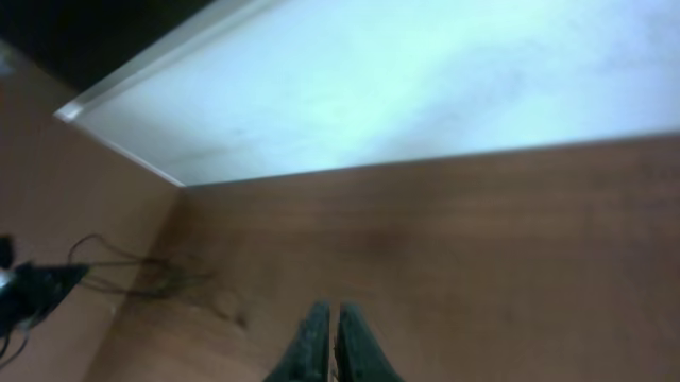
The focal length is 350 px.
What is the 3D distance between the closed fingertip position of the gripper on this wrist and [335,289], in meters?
0.538

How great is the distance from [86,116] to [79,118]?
0.183 feet

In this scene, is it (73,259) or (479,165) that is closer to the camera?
(479,165)

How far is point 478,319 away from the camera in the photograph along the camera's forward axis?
45.8 centimetres

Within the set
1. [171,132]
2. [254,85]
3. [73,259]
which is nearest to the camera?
[254,85]

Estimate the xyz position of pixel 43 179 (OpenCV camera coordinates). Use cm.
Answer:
(-76.3, -2.7, 88.6)

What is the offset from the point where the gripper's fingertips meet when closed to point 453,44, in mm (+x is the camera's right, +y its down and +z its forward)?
(140, -212, 320)

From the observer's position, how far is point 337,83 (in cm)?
52.2

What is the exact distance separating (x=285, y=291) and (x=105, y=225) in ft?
2.158

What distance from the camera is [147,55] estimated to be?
64.2 cm

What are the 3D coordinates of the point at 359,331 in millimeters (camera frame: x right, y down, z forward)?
(5, 30, 73)

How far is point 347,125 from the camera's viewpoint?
0.602 meters

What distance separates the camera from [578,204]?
46.2 cm

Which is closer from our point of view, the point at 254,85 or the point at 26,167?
the point at 254,85

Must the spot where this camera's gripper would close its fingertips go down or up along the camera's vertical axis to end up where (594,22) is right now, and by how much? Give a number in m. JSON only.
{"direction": "up", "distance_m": 0.206}

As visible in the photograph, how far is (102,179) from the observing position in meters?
0.993

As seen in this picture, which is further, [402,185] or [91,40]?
[91,40]

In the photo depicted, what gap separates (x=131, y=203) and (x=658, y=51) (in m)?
1.205

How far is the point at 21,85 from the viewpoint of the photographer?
86.6cm

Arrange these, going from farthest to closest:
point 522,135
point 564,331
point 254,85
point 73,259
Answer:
1. point 73,259
2. point 254,85
3. point 522,135
4. point 564,331

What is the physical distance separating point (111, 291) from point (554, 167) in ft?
3.750

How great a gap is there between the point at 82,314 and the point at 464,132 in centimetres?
107.4

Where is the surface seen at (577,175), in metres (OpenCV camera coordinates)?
(0.338, -0.020, 0.481)

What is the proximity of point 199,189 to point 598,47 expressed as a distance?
1035 mm

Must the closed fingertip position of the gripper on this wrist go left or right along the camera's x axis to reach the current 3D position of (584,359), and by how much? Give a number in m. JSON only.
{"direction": "right", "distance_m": 0.274}

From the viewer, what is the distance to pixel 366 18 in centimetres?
41.9

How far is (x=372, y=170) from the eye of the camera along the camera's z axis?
71.8cm
